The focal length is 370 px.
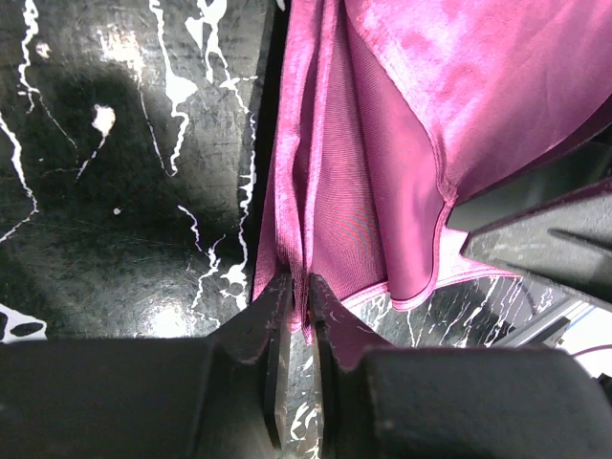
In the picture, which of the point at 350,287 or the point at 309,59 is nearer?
the point at 309,59

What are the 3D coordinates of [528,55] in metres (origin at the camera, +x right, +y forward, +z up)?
(0.109, 0.181, 0.087)

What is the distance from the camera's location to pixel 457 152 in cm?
18.3

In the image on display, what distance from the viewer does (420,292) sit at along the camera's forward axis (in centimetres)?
20.4

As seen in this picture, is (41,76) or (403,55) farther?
(403,55)

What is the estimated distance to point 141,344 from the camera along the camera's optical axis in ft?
0.11

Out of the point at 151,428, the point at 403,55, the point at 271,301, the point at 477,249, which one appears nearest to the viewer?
the point at 151,428

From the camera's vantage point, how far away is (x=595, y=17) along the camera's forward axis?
0.647 ft

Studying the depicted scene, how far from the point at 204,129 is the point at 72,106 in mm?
34

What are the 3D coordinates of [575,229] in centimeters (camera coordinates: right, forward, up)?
(11.3, 15.5, 0.2)

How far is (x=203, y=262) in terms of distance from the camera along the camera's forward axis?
133mm

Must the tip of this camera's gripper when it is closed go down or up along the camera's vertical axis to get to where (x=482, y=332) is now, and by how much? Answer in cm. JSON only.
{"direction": "down", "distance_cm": 7.5}

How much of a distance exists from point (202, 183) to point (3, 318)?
0.07 m

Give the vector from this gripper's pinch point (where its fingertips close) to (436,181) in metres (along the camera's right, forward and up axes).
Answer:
(0.066, 0.034, 0.045)

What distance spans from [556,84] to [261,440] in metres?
0.23

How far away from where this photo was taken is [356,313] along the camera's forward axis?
99 millimetres

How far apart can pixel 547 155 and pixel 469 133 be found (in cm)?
4.3

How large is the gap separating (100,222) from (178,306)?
4.4 centimetres

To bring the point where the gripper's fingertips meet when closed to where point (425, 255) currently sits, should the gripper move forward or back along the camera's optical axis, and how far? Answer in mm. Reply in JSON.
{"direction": "forward", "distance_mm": 52}

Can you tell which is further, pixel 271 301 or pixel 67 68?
pixel 271 301

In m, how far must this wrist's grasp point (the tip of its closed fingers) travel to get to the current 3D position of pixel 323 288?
0.02

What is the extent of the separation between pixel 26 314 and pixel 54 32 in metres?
0.08

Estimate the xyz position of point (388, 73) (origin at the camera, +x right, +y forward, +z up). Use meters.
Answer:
(0.030, 0.136, 0.059)

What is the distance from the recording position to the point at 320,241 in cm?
16.0

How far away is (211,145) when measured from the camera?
4.49 inches

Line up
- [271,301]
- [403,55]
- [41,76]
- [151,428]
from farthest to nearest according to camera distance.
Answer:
1. [403,55]
2. [271,301]
3. [41,76]
4. [151,428]

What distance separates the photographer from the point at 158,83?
0.10m
